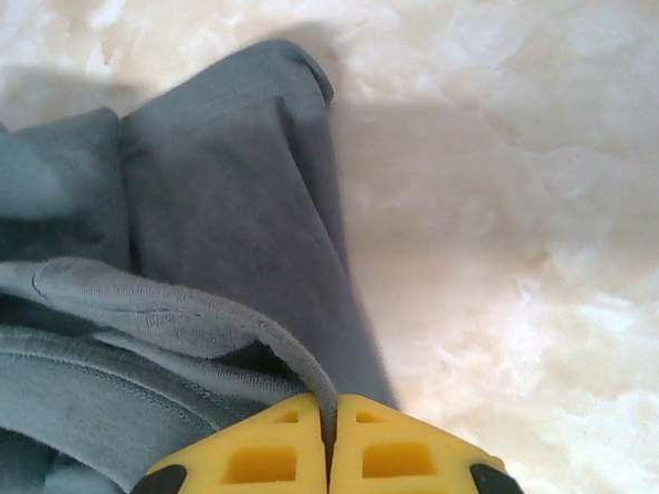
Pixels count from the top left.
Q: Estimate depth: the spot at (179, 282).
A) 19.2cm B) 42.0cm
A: A
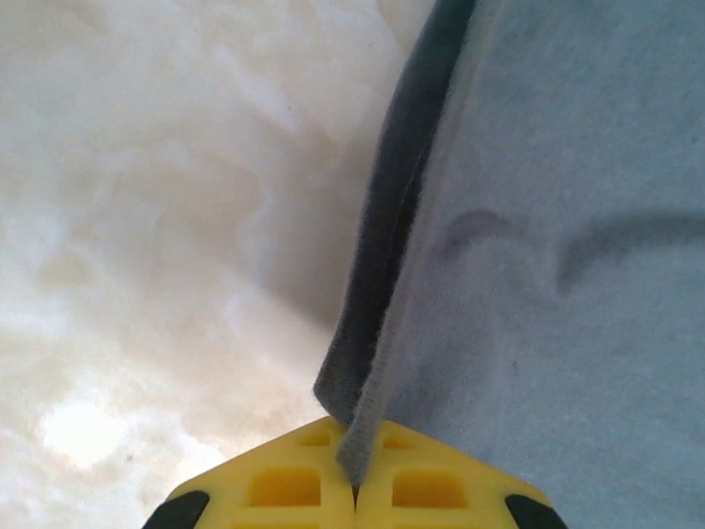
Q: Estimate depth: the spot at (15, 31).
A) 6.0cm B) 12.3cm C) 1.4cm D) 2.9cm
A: B
